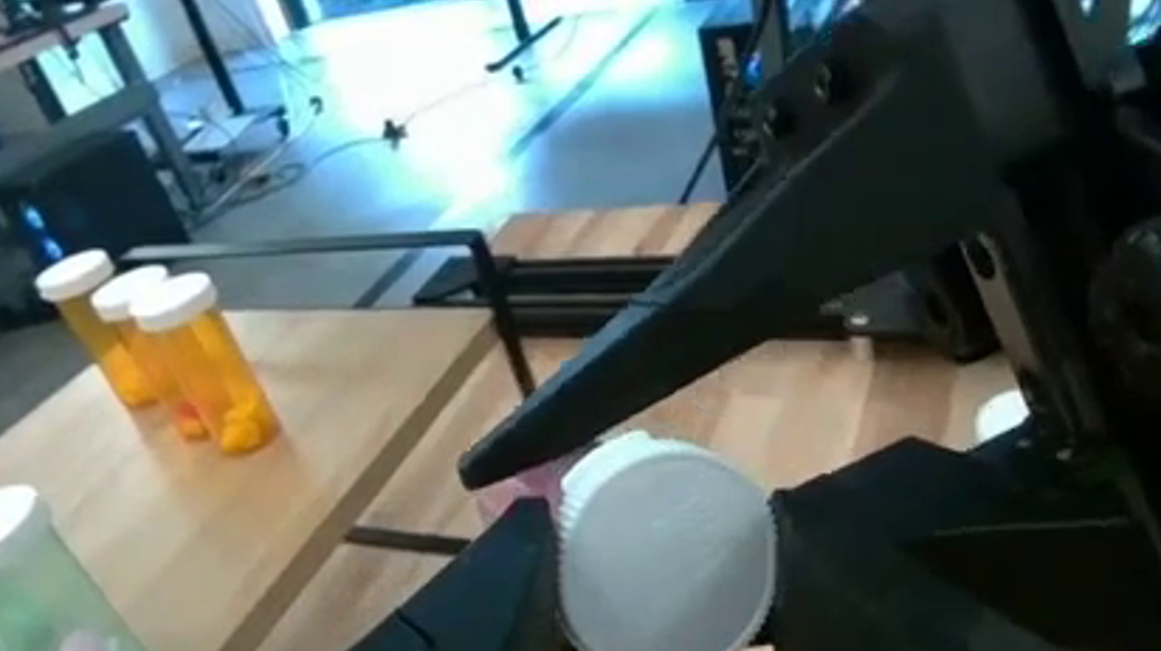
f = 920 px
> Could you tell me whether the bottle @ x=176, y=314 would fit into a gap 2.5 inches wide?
yes
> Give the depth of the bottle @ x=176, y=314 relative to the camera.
About 11.5 inches.
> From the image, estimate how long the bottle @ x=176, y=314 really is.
2.5 inches.
